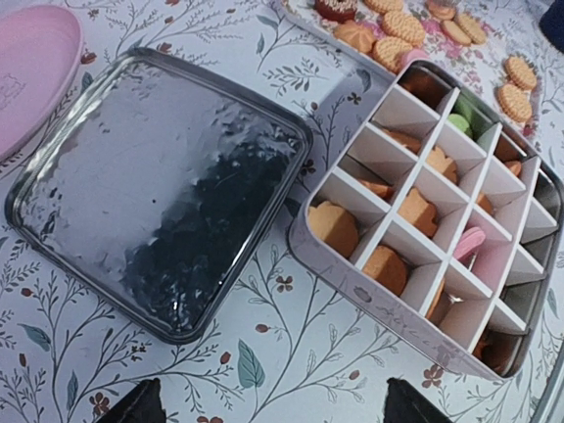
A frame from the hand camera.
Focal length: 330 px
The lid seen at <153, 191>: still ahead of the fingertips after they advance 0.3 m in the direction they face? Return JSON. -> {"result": false}
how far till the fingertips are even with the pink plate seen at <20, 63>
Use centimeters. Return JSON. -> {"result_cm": 22.2}
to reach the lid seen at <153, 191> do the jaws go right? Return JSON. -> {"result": false}
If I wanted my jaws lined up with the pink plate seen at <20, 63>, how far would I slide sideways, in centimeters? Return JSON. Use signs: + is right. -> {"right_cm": -25.3}
